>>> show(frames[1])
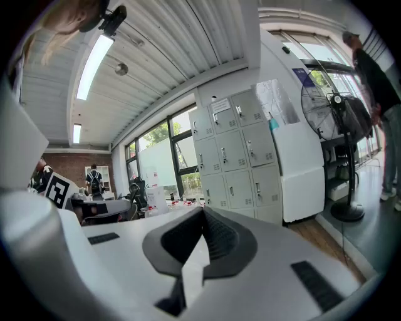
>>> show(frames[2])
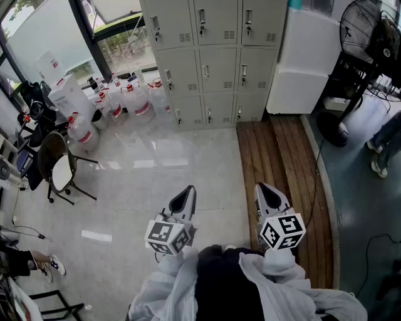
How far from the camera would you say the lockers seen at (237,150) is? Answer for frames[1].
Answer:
It's roughly 1.0 m from the lens.
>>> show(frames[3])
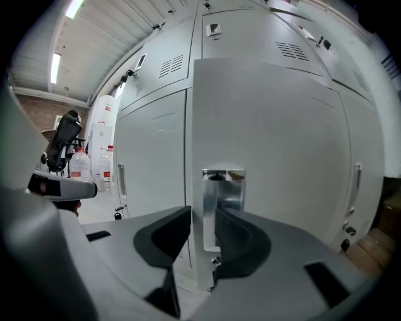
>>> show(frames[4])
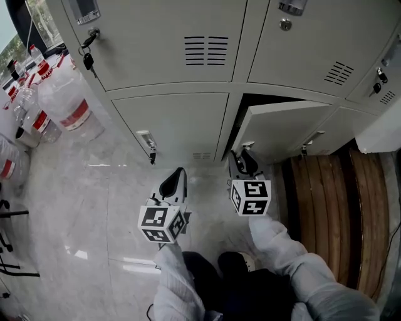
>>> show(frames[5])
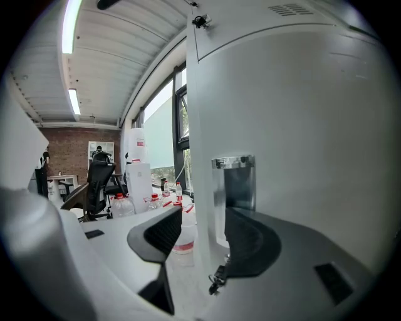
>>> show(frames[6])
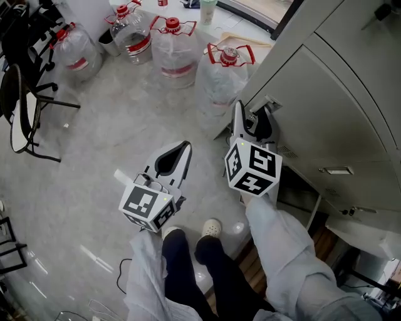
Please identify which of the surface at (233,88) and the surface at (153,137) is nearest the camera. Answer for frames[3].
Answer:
The surface at (233,88), by the look of it.
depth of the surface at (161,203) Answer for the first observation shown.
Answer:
1.8 m.
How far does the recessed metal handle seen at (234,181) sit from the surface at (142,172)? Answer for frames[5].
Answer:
Straight line: 1.3 m.
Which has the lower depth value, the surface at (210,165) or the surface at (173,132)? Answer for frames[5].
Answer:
The surface at (210,165) is the nearer one.
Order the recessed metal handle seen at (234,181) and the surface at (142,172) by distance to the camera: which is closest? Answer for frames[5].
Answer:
The recessed metal handle seen at (234,181) is the nearer one.
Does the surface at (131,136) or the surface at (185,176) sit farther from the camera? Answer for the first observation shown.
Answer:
That's the surface at (131,136).
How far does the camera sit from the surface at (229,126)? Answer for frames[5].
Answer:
The camera is 0.1 m from the surface at (229,126).
